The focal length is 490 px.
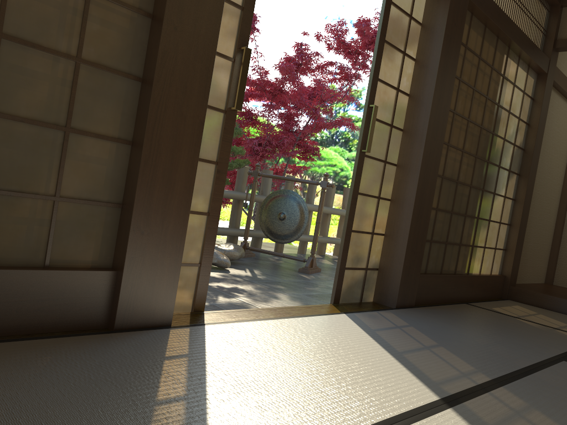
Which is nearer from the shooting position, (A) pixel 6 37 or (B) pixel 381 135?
(A) pixel 6 37

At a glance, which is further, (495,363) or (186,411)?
(495,363)

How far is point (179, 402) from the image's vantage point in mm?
1368

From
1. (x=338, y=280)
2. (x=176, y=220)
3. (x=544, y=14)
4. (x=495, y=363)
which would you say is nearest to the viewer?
(x=176, y=220)

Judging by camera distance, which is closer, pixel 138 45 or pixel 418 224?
pixel 138 45

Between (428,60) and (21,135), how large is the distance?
2654 mm

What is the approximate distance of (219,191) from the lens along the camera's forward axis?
239cm

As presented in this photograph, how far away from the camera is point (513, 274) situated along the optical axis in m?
4.84

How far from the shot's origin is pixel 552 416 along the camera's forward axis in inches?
68.9

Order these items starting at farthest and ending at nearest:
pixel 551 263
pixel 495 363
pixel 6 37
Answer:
1. pixel 551 263
2. pixel 495 363
3. pixel 6 37

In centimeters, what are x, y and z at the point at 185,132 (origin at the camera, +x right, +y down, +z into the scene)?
(-40, -32, 199)

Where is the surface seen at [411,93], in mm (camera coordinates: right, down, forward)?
(894, -829, 3426)

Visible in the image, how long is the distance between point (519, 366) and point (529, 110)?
3.25 metres

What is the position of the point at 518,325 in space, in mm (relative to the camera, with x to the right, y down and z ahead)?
(1664, 798, 3477)

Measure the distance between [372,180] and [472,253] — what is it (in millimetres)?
1563

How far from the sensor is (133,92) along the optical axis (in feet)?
6.27

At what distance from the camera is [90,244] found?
6.15ft

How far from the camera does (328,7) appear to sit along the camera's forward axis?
33.1 feet

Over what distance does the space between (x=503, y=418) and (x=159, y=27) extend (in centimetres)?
186

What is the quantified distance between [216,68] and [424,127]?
1.64 m

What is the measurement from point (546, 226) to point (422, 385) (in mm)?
4507

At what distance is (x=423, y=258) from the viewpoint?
3716mm

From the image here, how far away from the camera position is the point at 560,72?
16.4 feet
